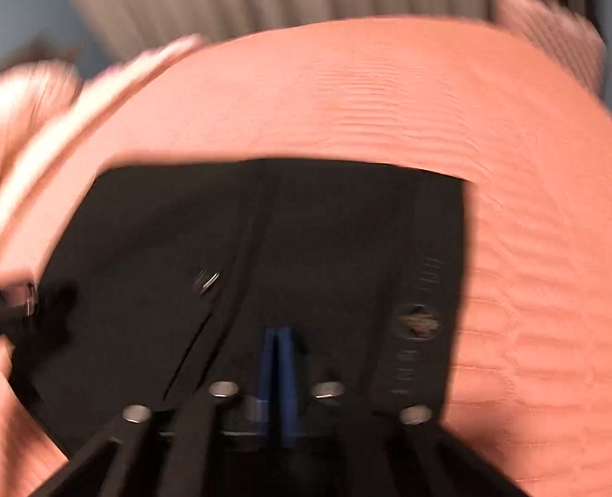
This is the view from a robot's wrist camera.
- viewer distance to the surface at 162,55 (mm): 760
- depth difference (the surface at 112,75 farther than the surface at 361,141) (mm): 564
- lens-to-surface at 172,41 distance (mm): 1222
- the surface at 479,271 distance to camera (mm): 187
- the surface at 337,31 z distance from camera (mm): 610
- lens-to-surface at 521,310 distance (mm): 161
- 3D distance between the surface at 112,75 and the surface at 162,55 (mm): 345
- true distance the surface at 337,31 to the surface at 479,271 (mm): 746
